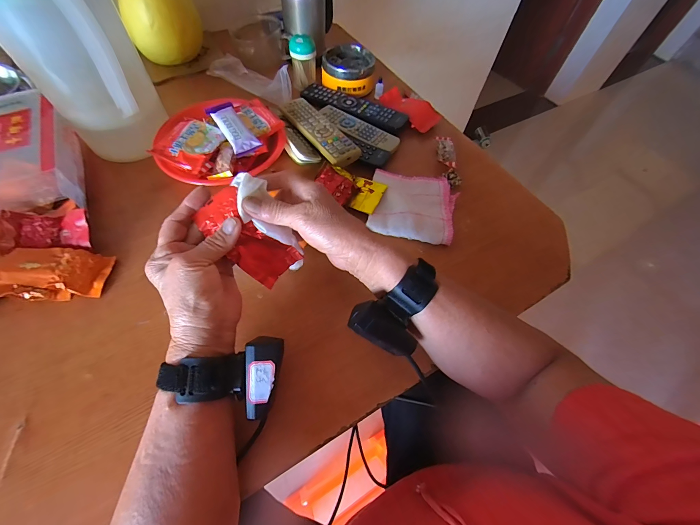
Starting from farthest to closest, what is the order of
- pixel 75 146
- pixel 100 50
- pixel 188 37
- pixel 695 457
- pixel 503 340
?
pixel 188 37, pixel 75 146, pixel 100 50, pixel 503 340, pixel 695 457

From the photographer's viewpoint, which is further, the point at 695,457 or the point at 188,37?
the point at 188,37

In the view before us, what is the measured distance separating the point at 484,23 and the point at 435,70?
0.212 metres

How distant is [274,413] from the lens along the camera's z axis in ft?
1.030

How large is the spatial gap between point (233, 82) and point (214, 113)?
183mm

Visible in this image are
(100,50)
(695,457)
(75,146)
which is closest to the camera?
(695,457)

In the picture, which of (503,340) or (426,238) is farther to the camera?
(426,238)

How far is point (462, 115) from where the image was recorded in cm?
146.5

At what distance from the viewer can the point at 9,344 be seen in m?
0.330

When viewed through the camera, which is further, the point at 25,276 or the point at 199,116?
the point at 199,116

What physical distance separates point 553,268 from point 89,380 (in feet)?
1.885

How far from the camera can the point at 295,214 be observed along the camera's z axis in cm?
29.1

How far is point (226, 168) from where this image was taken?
1.432 ft

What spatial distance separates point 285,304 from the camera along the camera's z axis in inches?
14.65

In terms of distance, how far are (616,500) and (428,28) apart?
131.3 cm

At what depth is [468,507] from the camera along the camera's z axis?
0.803 ft

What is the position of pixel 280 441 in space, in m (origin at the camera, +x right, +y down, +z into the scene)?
(-0.070, 0.179, 0.300)

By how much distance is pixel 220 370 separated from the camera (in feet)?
0.857

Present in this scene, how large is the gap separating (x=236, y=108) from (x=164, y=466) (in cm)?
47.9

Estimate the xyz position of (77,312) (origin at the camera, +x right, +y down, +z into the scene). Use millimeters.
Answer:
(-319, 58, 353)

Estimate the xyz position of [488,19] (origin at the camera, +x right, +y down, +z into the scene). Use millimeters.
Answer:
(506, -886, 1095)

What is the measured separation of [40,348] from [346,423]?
34.4 cm

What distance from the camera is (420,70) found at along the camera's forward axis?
120.8cm
